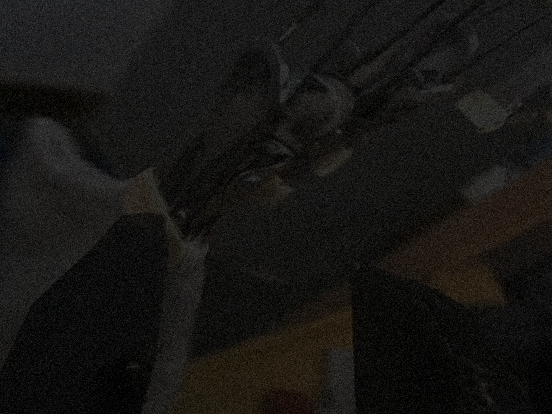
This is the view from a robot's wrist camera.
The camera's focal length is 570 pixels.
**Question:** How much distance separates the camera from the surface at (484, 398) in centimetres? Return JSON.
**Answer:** {"answer_cm": 6.7}

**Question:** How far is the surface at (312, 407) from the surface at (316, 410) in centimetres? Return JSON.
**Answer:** {"answer_cm": 0.3}

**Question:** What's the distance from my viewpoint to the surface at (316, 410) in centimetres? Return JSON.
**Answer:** {"answer_cm": 31.5}

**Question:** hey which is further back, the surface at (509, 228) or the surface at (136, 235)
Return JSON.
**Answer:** {"answer": "surface at (509, 228)"}

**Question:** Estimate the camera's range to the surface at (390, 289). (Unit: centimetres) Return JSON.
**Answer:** {"answer_cm": 9.2}

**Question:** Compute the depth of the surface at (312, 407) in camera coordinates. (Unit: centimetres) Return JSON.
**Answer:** {"answer_cm": 31.5}

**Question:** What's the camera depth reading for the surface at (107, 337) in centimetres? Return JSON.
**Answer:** {"answer_cm": 6.3}

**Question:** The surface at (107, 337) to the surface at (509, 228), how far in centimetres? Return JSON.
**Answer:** {"answer_cm": 50.5}

